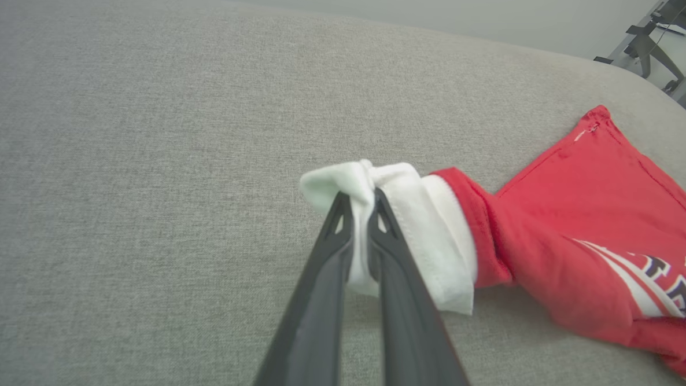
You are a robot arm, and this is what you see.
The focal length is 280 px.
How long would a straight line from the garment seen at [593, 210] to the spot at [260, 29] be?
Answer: ~35.1 centimetres
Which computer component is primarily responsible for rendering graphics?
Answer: The graphics processing unit (GPU).
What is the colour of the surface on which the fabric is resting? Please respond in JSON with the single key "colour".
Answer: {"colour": "grey"}
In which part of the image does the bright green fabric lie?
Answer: The brightly coloured fabric is red rather than green, and it lies on the right side of the image.
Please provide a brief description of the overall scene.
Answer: A dark two-fingered gripper is positioned over a grey, textured surface, with its fingertips at a piece of white fabric. Red fabric with white markings extends from it towards the right side of the view. Some dark equipment is partly visible in the upper right corner.
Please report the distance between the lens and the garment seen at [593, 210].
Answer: ~21.8 centimetres
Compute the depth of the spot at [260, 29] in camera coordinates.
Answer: ~28.9 centimetres
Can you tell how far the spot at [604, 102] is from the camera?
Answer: ~34.4 centimetres
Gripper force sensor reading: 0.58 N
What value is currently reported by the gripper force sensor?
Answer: The gripper force sensor reports 0.58 N.
